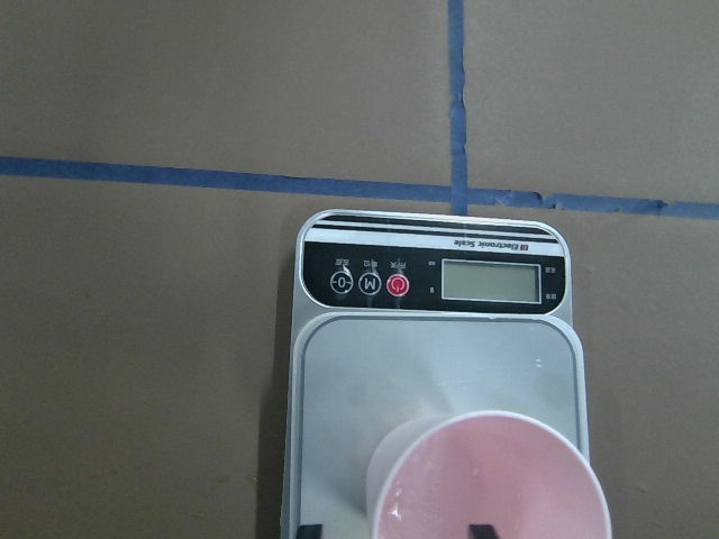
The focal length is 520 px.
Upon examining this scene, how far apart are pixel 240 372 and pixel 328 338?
5.4cm

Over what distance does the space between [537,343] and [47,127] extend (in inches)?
11.17

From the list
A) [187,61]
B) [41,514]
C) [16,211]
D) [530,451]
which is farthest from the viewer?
[187,61]

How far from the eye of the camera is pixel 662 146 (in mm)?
326

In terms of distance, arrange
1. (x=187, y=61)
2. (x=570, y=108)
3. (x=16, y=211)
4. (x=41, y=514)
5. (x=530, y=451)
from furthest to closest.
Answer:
1. (x=570, y=108)
2. (x=187, y=61)
3. (x=16, y=211)
4. (x=41, y=514)
5. (x=530, y=451)

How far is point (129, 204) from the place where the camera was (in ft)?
0.917

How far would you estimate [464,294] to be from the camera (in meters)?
0.279

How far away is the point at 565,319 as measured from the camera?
286 mm

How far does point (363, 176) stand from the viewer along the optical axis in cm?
29.8

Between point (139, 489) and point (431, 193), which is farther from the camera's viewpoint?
point (431, 193)

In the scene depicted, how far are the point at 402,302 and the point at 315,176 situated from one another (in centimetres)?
8.7

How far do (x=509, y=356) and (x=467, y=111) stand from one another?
0.147 m

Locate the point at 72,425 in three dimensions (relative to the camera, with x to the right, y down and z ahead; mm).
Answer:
(-143, 76, 260)

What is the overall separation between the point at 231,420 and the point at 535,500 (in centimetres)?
15.0

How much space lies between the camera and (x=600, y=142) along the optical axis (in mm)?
321

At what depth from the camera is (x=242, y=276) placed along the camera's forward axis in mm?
281

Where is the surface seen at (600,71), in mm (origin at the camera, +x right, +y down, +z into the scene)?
(151, -127, 328)

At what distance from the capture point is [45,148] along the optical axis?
0.278 meters

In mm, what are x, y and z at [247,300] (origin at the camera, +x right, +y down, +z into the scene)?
(-60, 15, 279)

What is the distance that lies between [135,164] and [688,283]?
32.7 cm

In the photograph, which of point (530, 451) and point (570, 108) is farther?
point (570, 108)

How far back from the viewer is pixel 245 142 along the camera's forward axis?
29.3 cm

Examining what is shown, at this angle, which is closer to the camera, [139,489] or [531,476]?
[531,476]
